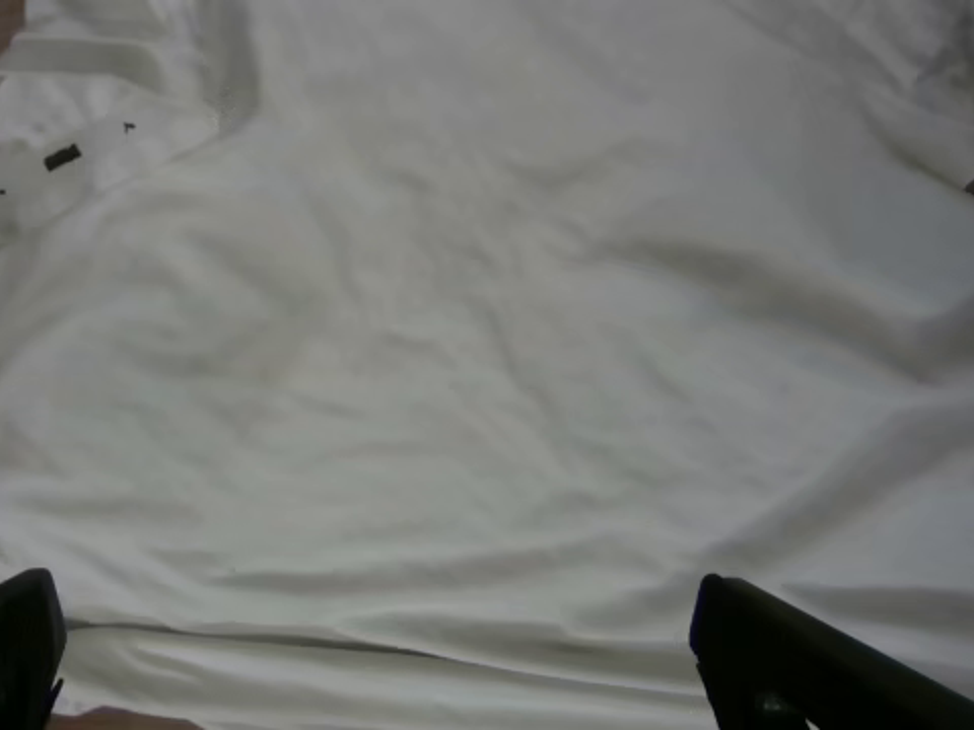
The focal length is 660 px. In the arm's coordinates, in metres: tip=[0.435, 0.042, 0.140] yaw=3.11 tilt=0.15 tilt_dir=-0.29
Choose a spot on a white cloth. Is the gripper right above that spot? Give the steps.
White cloth: at (500, 315)
Spot straight below the gripper: (454, 301)
Gap right in the image: about 0.016 m
Gap up in the image: about -0.004 m
Image right, in the arm's axes = (cos(yaw), sin(yaw)) = (cos(3.11), sin(3.11)) = (-1.000, 0.032)
Image up, in the arm's axes = (-sin(yaw), cos(yaw)) = (-0.032, -1.000)
Move = gap right * image right + gap up * image up = 0.016 * (-1.000, 0.032) + (-0.004) * (-0.032, -1.000) = (-0.016, 0.005) m
Target = tip + move = (0.435, 0.042) + (-0.016, 0.005) = (0.419, 0.047) m
Distance to move = sqrt((-0.016)^2 + 0.005^2) = 0.017 m
Lined up (within 0.02 m)? 0.017 < 0.02, so yes
